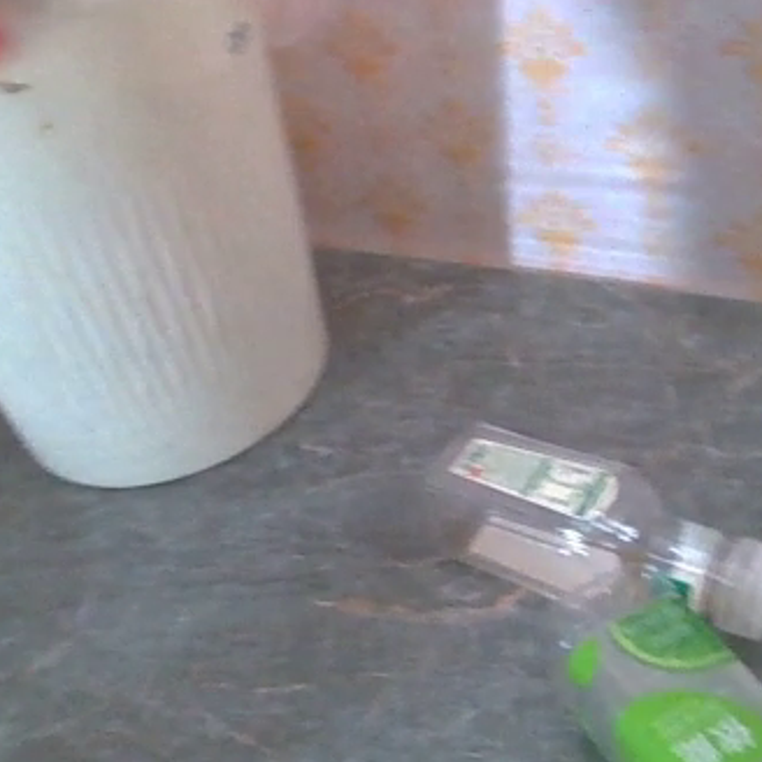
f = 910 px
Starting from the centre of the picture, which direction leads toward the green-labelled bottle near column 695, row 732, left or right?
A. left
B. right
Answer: B
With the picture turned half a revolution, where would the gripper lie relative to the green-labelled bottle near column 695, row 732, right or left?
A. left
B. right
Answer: B
